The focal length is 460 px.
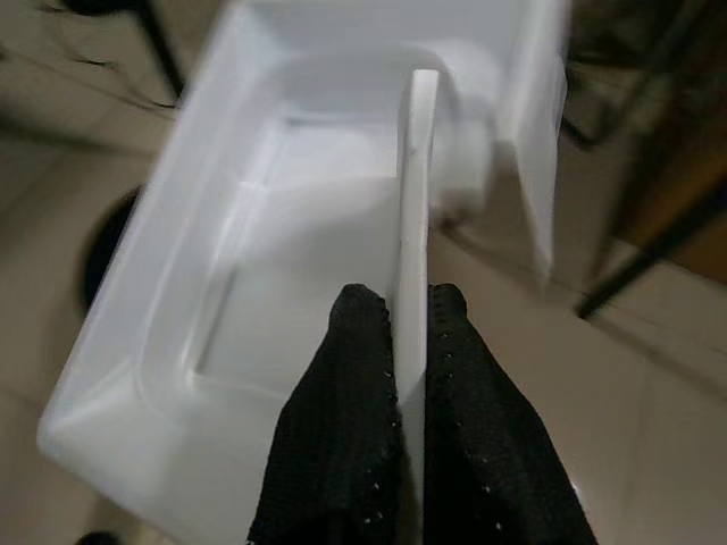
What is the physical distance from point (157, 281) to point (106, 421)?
0.06m

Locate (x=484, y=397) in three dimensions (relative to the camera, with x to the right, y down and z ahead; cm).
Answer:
(1.6, 1.7, 6.0)

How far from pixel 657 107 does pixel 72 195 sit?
3.664ft

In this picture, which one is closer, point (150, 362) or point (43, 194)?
point (150, 362)

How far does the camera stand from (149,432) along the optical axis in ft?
0.58

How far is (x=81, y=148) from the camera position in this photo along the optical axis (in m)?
0.86

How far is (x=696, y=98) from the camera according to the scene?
29.75 inches

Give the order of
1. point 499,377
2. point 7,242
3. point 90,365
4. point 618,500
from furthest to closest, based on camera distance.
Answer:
point 7,242 > point 618,500 > point 90,365 > point 499,377

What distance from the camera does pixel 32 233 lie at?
2.601 feet

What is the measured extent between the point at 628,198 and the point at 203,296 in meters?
0.83

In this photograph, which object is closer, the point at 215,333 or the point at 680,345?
the point at 215,333

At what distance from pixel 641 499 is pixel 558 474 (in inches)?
28.09

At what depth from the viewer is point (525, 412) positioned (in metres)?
0.06

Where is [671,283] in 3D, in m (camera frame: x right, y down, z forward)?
(0.524, 0.028, 0.785)

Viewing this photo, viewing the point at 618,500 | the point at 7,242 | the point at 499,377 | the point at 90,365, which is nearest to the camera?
the point at 499,377

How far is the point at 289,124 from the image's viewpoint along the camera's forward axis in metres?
0.23

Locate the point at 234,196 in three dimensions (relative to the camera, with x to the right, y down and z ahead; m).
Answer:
(-0.061, -0.033, 0.218)

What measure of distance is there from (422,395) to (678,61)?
3.663 ft

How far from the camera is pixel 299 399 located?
0.211 feet

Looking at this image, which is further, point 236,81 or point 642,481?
point 642,481

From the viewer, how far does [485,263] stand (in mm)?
779

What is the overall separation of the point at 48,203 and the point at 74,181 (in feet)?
0.19

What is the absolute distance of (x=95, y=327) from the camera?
0.18 m
